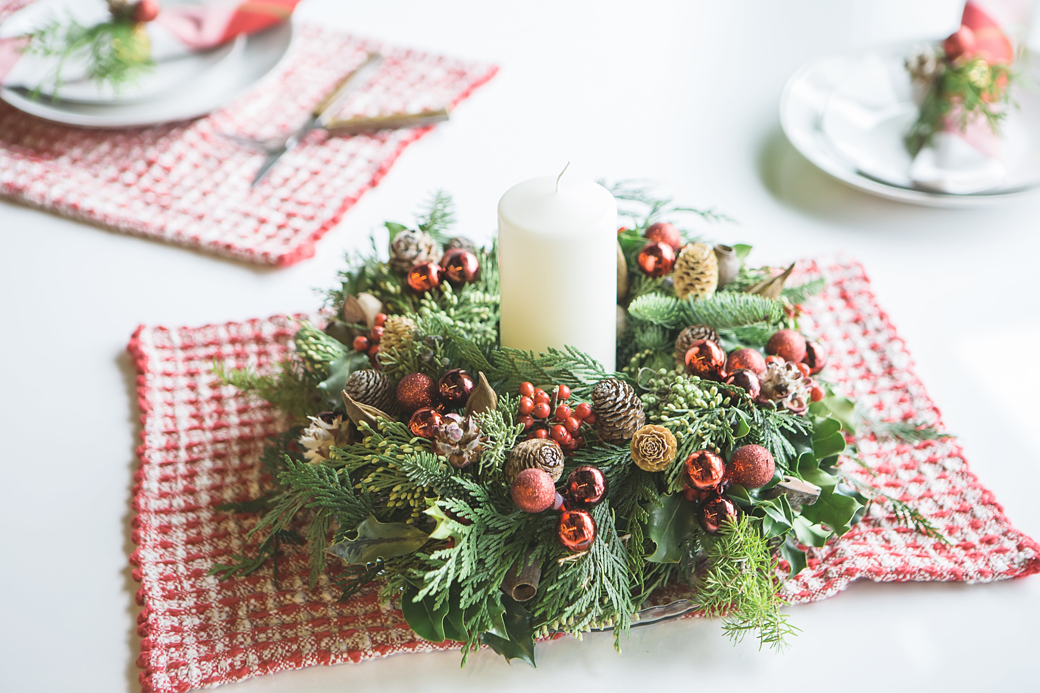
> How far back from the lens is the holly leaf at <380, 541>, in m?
about 0.724 m
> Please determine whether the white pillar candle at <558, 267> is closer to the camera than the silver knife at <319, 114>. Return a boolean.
true
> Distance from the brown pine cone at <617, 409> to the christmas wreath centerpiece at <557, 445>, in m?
about 0.037 m
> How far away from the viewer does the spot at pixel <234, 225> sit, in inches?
about 41.6 in
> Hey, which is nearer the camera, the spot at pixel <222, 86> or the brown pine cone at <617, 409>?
the brown pine cone at <617, 409>
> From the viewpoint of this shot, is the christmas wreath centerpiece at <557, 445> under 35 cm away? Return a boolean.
false
